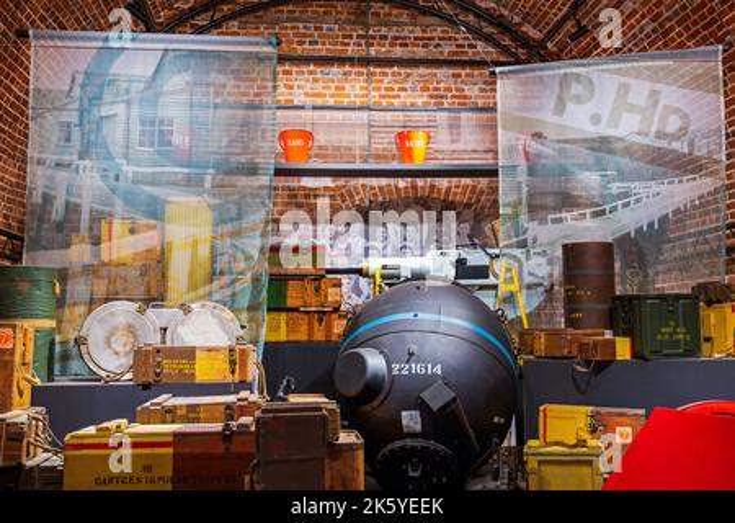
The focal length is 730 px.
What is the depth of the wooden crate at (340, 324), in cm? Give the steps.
Opposite edges: (340, 311), (339, 340)
Physical span ≈ 31.0 cm
Apparent span = √((340 - 339)² + (340 - 311)²) = 29 px
Depth = focal length × physical span / apparent span = 730 × 31.0 / 29 = 780.3 cm
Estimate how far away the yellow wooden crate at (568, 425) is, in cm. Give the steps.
Opposite edges: (538, 425), (590, 425)
Physical span ≈ 35.6 cm
Apparent span = 590 - 538 = 52 px
Depth = focal length × physical span / apparent span = 730 × 35.6 / 52 = 499.8 cm
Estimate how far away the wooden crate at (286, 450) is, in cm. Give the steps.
Opposite edges: (292, 410), (292, 490)
Physical span ≈ 30.8 cm
Apparent span = 490 - 410 = 80 px
Depth = focal length × physical span / apparent span = 730 × 30.8 / 80 = 281.1 cm
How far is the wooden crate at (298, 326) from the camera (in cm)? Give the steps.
Opposite edges: (298, 311), (298, 341)
Physical span ≈ 31.6 cm
Apparent span = 341 - 311 = 30 px
Depth = focal length × physical span / apparent span = 730 × 31.6 / 30 = 768.9 cm
